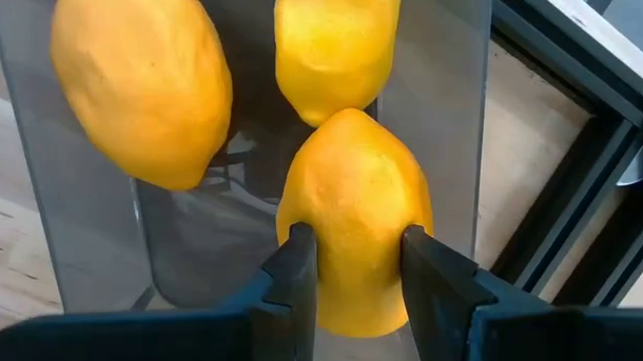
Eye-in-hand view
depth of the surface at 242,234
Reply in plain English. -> In camera coordinates, the surface at 242,234 has a depth of 7.1 in.
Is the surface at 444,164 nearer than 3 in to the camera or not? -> No
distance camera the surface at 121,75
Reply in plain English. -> The camera sees the surface at 121,75 at a depth of 4.2 in.
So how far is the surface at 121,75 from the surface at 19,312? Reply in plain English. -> The vector from the surface at 121,75 to the surface at 19,312 has a length of 6.0 in.
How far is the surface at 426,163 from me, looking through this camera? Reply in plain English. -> The z-distance from the camera to the surface at 426,163 is 7.2 in.
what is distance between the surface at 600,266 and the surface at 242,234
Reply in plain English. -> The direct distance between the surface at 600,266 and the surface at 242,234 works out to 8.2 in.
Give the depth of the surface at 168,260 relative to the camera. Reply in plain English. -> From the viewpoint of this photo, the surface at 168,260 is 7.0 in away.
